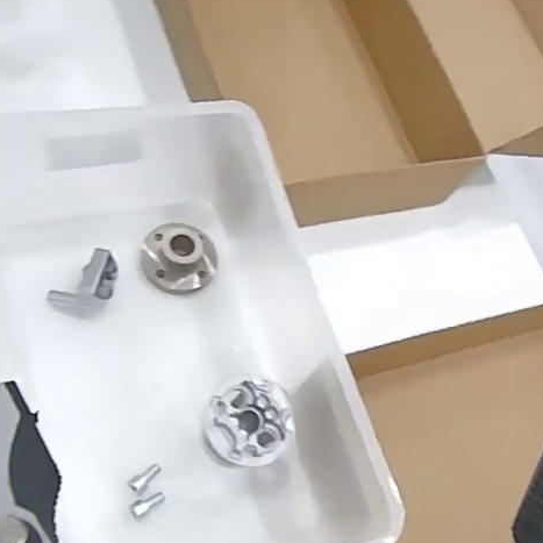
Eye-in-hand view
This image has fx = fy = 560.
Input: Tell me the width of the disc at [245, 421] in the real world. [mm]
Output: 63 millimeters, roughly.
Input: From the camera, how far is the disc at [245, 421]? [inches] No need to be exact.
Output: Somewhere near 16 inches.
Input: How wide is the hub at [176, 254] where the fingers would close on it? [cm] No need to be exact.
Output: I'd put it at 6 centimeters.
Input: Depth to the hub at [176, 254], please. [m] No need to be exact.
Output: I'd estimate 0.41 meters.
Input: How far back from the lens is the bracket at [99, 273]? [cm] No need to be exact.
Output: Roughly 38 centimeters from the viewpoint.
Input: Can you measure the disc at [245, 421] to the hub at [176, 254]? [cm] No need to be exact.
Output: 13 centimeters
